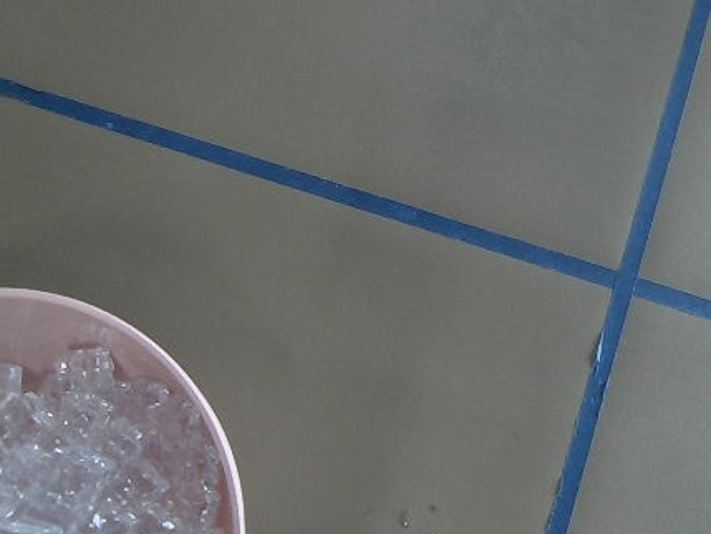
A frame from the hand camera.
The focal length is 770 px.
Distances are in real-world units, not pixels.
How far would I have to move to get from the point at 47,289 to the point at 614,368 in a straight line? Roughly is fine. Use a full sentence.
The point at 614,368 lies at a distance from the point at 47,289 of about 30 cm.
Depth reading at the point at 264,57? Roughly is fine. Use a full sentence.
In camera coordinates, the point at 264,57 has a depth of 43 cm.
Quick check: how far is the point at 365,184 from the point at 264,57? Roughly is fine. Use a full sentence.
Taking depth into account, the point at 365,184 and the point at 264,57 are 9 cm apart.
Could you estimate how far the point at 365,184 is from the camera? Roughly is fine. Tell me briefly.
The point at 365,184 is at a depth of 41 cm.
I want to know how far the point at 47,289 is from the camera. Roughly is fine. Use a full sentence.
Relative to the camera, the point at 47,289 sits at a depth of 42 cm.
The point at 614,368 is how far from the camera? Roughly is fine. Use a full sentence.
Judging by eye, the point at 614,368 is 39 cm from the camera.
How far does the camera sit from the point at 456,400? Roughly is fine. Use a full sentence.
Measured from the camera, the point at 456,400 is 39 cm away.
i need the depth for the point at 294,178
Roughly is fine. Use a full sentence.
The camera sees the point at 294,178 at a depth of 42 cm.
